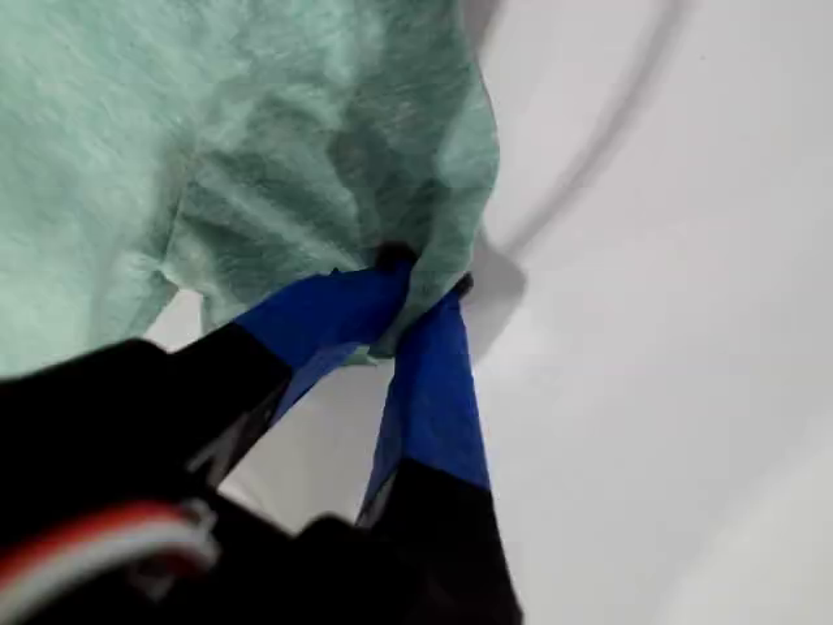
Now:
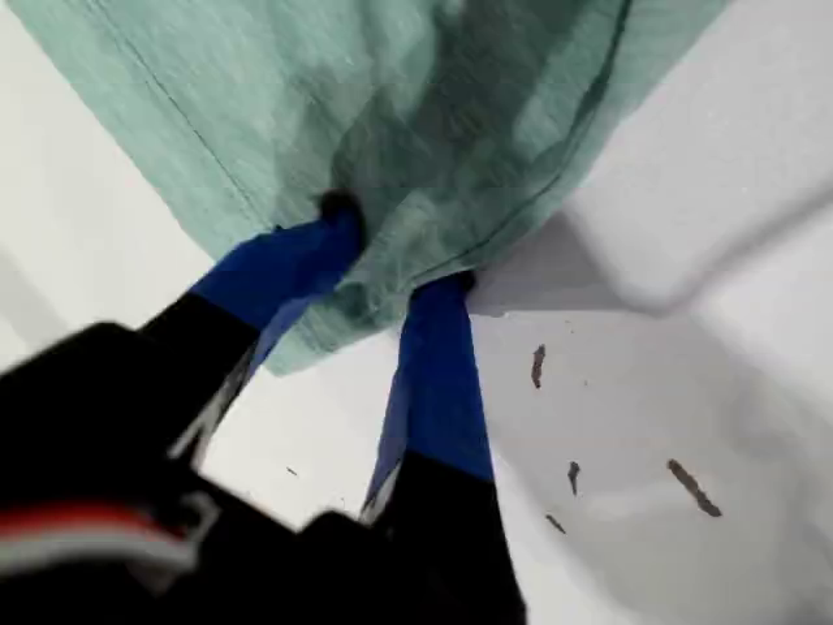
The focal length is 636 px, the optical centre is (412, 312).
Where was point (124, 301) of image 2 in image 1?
out of view
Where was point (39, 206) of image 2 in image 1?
out of view
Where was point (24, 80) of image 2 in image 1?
out of view
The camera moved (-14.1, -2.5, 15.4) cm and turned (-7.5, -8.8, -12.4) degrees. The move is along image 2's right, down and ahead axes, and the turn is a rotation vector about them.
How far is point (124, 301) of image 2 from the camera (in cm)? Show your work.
Same point in image 1: out of view, so can't triangulate
Estimated depth: about 20.9 cm
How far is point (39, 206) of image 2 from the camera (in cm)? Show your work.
Same point in image 1: out of view, so can't triangulate
Estimated depth: about 20.1 cm
